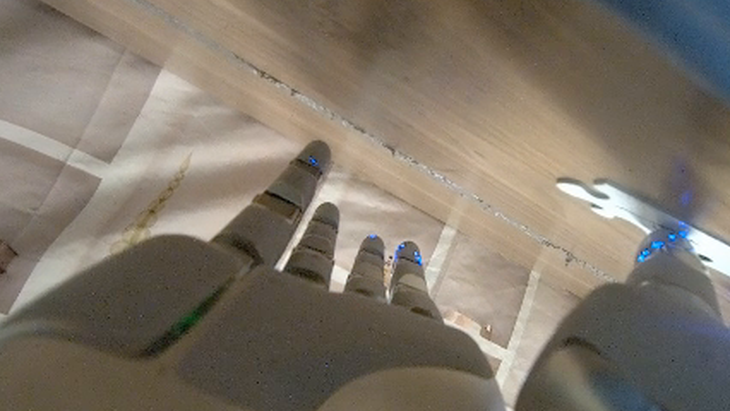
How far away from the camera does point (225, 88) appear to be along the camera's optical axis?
1.166 feet

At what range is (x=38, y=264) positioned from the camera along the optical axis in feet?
1.457

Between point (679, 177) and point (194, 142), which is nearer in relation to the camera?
point (679, 177)

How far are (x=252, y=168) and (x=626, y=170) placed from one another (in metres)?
0.434

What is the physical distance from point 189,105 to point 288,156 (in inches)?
4.76

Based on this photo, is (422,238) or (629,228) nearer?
(629,228)

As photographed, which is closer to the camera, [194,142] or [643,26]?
[643,26]

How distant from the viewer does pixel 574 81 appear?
0.258 feet

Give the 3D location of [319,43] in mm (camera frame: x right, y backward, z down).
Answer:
(-15, -139, -53)

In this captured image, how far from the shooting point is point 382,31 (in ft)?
0.345

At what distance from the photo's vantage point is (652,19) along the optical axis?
54mm

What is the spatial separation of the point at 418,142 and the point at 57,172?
0.440 meters

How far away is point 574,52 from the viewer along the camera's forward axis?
7.0 centimetres

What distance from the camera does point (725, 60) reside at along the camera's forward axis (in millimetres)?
53

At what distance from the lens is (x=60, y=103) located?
0.454 meters

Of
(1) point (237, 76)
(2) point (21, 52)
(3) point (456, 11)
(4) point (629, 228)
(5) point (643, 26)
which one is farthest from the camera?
(2) point (21, 52)

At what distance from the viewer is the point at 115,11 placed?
275 millimetres

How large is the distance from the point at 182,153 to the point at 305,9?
405 millimetres

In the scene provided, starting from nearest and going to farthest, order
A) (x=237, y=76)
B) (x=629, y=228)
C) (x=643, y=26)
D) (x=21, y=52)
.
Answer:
(x=643, y=26) < (x=629, y=228) < (x=237, y=76) < (x=21, y=52)

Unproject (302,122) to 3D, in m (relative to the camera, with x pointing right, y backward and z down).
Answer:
(-0.047, -0.317, -0.062)

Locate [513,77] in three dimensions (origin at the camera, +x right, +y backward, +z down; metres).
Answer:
(0.037, -0.091, -0.029)

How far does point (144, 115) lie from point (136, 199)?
8.7 cm
